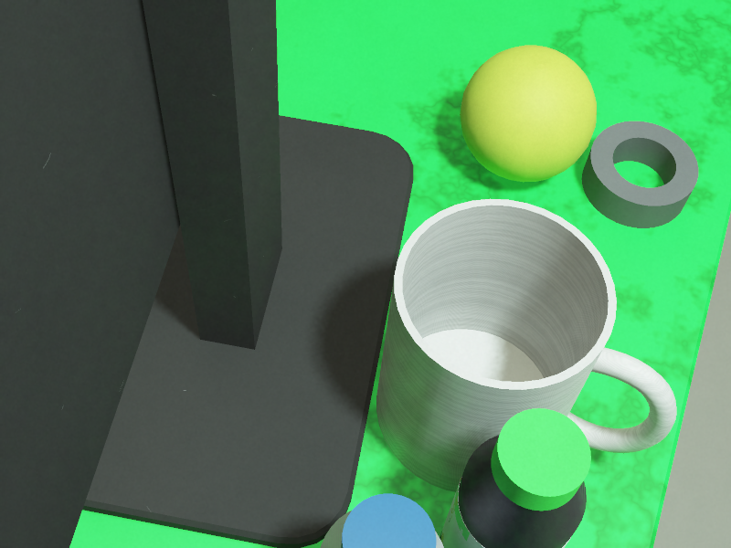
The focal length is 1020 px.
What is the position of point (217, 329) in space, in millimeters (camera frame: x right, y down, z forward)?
(-64, 24, 443)

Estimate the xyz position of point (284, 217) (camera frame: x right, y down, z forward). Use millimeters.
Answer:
(-39, -27, 492)

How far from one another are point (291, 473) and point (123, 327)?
121mm

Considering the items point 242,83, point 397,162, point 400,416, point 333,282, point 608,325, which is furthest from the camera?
point 397,162

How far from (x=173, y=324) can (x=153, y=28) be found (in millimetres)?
188

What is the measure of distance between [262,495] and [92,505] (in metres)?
0.07

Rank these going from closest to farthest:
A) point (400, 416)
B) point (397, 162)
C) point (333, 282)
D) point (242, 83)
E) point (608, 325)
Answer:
1. point (242, 83)
2. point (608, 325)
3. point (400, 416)
4. point (333, 282)
5. point (397, 162)

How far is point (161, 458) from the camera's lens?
1.389 feet

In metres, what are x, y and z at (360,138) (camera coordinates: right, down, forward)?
(-0.003, -0.069, 0.521)

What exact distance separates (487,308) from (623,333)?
73 millimetres

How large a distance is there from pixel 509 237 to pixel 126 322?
15.6 cm

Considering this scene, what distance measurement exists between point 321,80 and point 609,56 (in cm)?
16.4

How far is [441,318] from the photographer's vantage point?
45.9 cm

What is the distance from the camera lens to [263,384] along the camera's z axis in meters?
0.44

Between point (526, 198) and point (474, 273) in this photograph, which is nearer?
point (474, 273)

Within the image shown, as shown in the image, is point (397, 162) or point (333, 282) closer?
point (333, 282)

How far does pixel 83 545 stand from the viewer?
0.41m

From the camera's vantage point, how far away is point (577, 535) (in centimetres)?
42.6

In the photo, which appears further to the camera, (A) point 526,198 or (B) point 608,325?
(A) point 526,198

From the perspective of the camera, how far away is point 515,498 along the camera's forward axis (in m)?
0.33

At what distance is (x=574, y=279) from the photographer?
0.40 metres

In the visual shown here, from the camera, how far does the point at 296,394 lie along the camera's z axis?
442 mm

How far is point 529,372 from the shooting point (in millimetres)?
461
